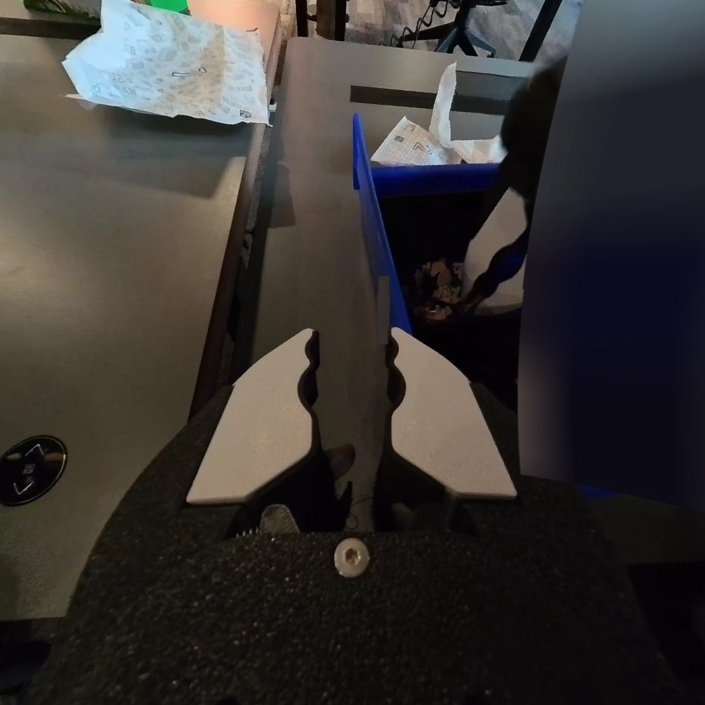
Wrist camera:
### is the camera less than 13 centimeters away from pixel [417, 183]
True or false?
false

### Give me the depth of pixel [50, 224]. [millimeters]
I'd say 235 millimeters.

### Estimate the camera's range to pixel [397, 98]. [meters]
About 0.445 meters.

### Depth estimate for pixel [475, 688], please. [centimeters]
I'd estimate 3.7 centimeters.

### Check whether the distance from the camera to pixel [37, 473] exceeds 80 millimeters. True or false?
true

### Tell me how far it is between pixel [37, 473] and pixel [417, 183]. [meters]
That's roughly 0.350 meters.

